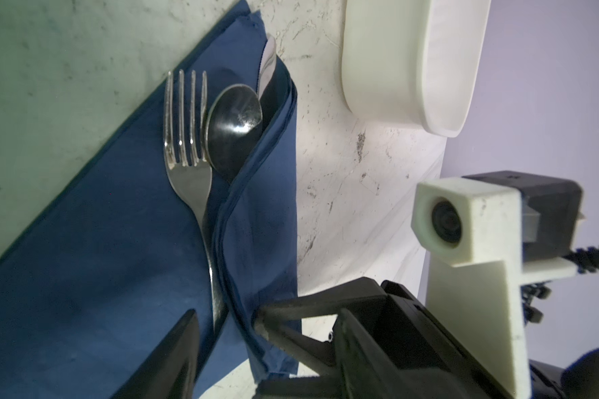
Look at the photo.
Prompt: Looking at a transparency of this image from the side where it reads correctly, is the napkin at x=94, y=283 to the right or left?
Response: Left

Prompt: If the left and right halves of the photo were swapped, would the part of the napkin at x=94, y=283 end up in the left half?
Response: No

